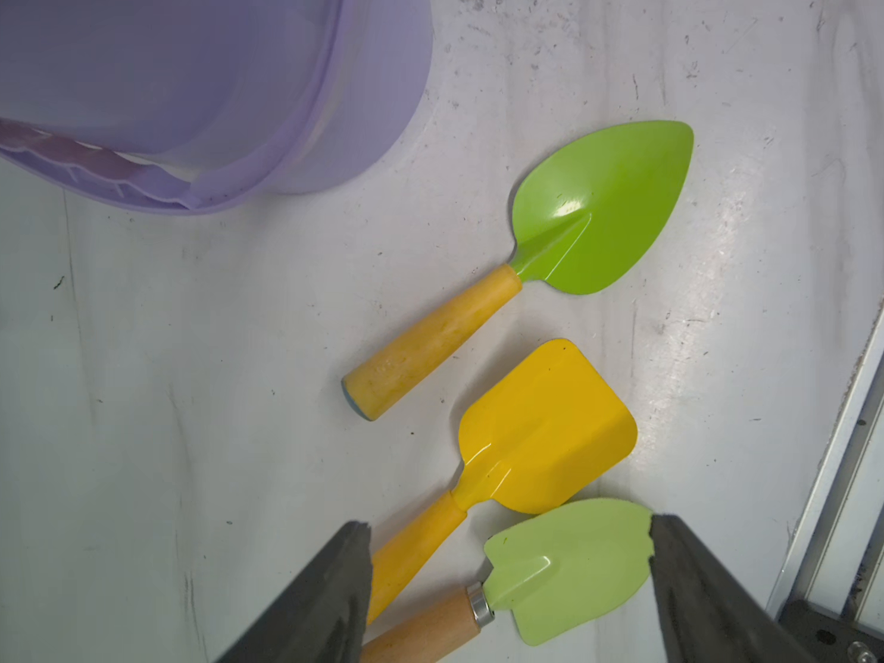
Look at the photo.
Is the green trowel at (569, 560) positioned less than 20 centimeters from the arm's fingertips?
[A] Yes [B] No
A
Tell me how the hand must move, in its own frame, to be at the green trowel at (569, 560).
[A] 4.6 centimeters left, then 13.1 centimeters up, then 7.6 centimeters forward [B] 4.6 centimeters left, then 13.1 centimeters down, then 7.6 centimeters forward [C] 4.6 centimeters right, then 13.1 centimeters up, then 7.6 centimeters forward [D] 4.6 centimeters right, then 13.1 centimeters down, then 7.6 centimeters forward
D
